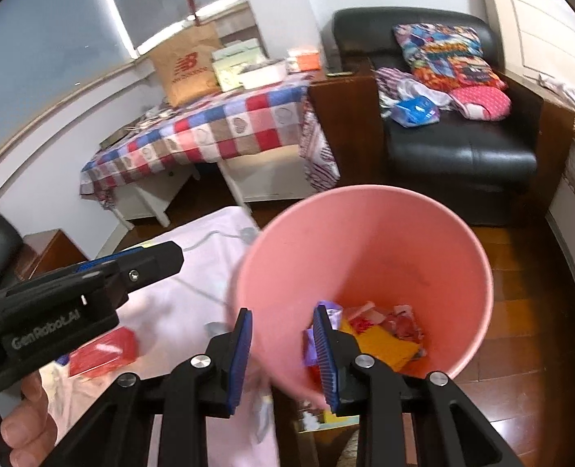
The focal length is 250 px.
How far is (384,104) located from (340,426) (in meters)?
0.848

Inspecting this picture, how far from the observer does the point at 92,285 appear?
0.061 meters

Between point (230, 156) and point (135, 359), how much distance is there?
0.766 metres

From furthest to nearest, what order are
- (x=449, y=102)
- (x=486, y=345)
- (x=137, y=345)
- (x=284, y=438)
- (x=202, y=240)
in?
(x=449, y=102), (x=486, y=345), (x=284, y=438), (x=202, y=240), (x=137, y=345)

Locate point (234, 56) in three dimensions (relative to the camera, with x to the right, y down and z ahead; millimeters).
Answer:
(-219, -759, 856)

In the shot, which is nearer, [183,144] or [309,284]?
[309,284]

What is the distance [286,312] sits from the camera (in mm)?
286

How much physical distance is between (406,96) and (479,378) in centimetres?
89.4

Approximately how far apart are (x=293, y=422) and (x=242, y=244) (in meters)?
0.291

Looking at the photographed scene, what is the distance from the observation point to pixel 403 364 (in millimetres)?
245

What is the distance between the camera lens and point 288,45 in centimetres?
99.0

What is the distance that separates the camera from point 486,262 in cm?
16.0

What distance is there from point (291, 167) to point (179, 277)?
0.702 m

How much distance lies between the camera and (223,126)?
77.1cm

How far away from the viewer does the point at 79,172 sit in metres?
1.069

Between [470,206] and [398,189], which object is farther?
[470,206]

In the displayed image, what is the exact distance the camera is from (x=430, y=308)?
0.281 metres

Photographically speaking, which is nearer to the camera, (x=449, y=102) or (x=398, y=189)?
(x=398, y=189)

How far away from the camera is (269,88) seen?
748 mm

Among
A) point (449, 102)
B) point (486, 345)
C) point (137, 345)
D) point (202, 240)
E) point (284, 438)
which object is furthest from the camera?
point (449, 102)

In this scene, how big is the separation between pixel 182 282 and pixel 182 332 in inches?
2.73

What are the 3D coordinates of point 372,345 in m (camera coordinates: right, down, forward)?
(0.109, 0.140, 0.283)

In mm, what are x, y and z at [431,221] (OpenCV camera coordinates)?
(152, -15, 235)
